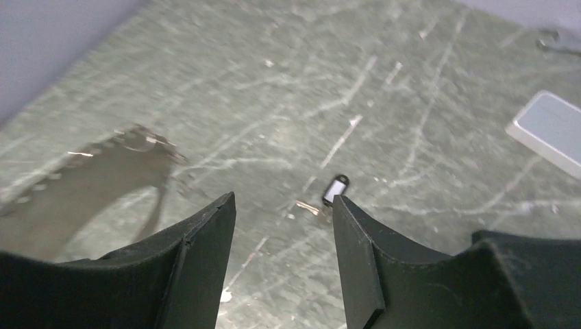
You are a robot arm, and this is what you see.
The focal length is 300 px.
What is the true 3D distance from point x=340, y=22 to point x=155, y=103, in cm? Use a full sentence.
The actual distance between point x=340, y=22 and point x=155, y=103 is close to 34 cm.

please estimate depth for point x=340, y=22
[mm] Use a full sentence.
The estimated depth of point x=340, y=22 from the camera is 506 mm.

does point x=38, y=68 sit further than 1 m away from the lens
no

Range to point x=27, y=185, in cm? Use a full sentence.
The distance from the camera to point x=27, y=185 is 46 cm.

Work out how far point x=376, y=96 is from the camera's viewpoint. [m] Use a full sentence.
Point x=376, y=96 has a depth from the camera of 0.44 m.

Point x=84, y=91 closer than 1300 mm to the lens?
yes

